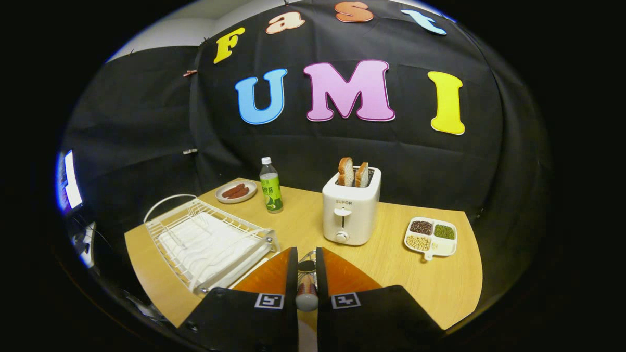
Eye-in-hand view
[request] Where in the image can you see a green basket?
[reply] no green basket in view
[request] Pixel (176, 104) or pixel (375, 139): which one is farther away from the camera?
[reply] pixel (176, 104)
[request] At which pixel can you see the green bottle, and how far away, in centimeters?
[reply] (270, 188), 52.1 cm
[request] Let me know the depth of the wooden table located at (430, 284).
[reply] approx. 21.1 cm
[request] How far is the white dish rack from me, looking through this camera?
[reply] approx. 38.5 cm
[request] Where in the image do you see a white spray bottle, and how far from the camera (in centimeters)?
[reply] not found
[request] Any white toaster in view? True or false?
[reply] true
